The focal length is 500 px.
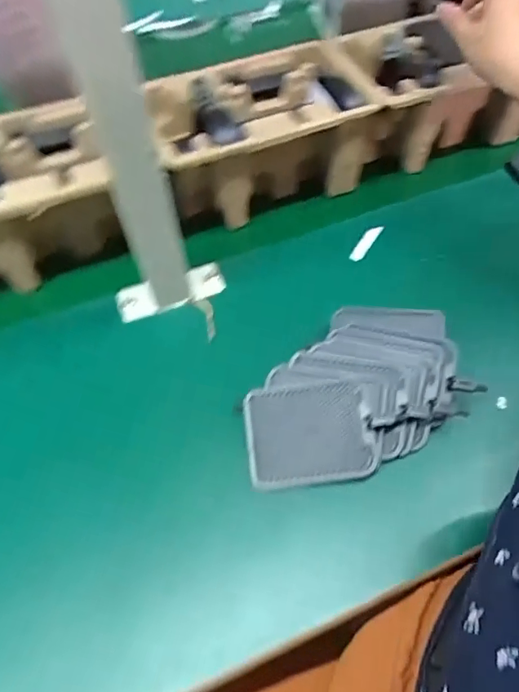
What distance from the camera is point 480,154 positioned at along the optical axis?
609 millimetres

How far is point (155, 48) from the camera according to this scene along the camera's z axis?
2.665 ft

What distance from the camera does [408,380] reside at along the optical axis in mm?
406

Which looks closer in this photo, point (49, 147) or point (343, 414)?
point (343, 414)

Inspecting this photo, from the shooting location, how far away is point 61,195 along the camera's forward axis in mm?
444

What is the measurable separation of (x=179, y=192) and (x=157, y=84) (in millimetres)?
117

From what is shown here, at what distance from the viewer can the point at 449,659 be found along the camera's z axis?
0.213 metres

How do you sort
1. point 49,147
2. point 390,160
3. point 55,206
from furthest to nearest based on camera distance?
point 390,160
point 49,147
point 55,206

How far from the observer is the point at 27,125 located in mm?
527

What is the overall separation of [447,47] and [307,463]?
497mm

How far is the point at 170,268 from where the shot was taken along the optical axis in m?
0.483

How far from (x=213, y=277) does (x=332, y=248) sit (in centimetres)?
14.3

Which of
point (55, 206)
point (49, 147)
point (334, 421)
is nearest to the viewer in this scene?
point (334, 421)

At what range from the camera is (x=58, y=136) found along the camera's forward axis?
20.79 inches

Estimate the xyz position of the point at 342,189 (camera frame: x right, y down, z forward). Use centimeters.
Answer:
(10.0, -18.6, 60.3)

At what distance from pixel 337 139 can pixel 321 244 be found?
0.362 ft

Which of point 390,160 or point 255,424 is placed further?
point 390,160

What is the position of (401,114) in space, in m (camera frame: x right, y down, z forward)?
(0.149, -0.241, 0.528)

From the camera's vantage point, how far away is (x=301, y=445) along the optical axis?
0.392 m

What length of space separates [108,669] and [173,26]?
3.353 feet

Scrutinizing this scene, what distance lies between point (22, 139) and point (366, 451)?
0.439 m

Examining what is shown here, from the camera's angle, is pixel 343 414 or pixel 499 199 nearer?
pixel 343 414

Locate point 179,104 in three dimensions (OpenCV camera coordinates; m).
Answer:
(-0.083, -0.255, 0.543)
